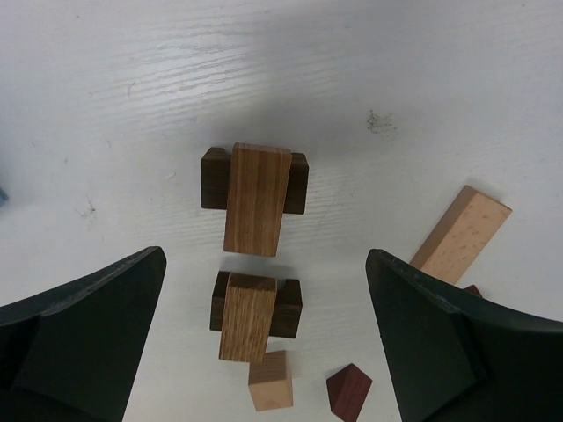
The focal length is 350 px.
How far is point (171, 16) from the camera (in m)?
0.18
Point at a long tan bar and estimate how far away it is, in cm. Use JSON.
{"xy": [459, 233], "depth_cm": 22.4}
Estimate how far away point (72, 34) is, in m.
0.19
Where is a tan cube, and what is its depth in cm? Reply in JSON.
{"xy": [270, 380], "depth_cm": 25.5}
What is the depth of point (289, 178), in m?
0.19
